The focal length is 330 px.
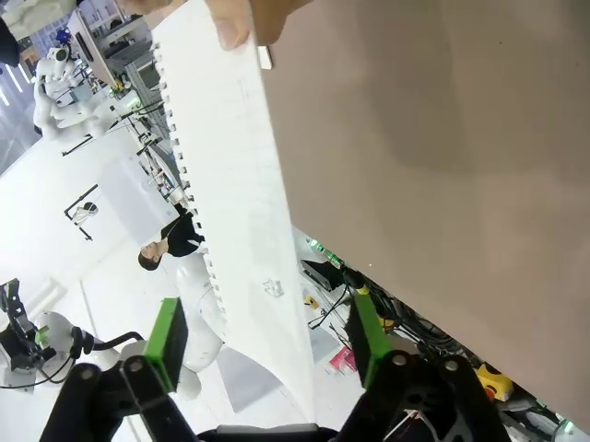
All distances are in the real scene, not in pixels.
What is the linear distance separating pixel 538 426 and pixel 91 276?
3.667 metres

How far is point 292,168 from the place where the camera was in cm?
47.5

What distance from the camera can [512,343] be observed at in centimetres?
30.4

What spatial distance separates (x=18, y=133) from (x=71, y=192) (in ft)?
8.079

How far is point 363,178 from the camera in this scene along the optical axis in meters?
0.349

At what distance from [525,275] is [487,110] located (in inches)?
5.79

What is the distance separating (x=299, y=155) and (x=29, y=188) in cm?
328.1

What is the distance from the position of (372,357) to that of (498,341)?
0.318 meters

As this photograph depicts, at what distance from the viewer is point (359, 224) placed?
425 mm

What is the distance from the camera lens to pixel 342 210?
436 mm

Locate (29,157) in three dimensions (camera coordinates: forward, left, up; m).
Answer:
(2.393, 2.500, 0.679)

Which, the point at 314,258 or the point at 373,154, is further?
the point at 314,258

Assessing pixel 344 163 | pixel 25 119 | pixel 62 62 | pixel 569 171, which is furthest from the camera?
pixel 25 119

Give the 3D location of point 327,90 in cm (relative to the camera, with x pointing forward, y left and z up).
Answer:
(29.6, -3.0, 13.0)

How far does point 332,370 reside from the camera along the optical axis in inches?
57.00

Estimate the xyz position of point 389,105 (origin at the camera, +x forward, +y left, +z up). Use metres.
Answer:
(0.248, -0.075, 0.099)

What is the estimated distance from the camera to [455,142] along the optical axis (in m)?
0.218

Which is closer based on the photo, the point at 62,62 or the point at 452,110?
the point at 452,110

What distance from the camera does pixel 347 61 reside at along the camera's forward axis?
9.80 inches

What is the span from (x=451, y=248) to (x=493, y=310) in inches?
3.41

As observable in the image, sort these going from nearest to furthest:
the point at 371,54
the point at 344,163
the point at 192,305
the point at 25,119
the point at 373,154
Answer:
the point at 371,54
the point at 373,154
the point at 344,163
the point at 192,305
the point at 25,119

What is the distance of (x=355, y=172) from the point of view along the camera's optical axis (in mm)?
355

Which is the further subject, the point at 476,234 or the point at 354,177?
the point at 354,177
